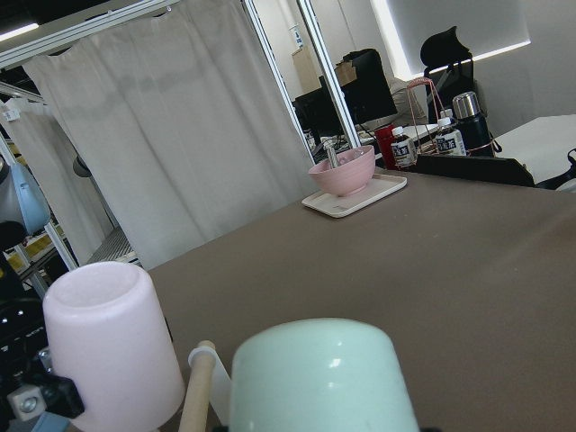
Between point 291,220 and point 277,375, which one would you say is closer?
point 277,375

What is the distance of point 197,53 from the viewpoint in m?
1.836

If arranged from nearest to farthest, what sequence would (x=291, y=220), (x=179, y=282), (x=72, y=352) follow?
(x=72, y=352) < (x=179, y=282) < (x=291, y=220)

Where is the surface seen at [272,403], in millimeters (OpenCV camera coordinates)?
(-4, 49, 109)

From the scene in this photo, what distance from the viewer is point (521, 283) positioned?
1.651 feet

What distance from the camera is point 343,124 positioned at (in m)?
1.377

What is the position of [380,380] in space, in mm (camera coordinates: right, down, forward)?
(25, 45, 114)

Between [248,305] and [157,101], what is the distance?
4.415 ft

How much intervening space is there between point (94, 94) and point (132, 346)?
1.787 metres

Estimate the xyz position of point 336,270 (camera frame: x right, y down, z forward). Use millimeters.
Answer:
(85, 101, 751)

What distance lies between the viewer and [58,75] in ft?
5.667

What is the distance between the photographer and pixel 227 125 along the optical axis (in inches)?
74.55

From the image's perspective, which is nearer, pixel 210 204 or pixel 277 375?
pixel 277 375

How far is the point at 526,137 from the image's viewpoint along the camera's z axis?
4.485 ft

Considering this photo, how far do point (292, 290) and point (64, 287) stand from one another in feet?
1.729

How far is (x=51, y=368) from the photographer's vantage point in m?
0.268

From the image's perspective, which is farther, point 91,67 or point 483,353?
point 91,67

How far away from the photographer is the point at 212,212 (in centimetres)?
192.7

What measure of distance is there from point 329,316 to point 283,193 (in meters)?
1.402

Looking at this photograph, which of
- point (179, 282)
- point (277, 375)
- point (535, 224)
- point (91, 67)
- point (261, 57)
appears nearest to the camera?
point (277, 375)

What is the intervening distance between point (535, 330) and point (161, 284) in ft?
2.953

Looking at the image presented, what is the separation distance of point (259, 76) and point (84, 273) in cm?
178.1

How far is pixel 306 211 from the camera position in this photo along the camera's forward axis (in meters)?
1.199
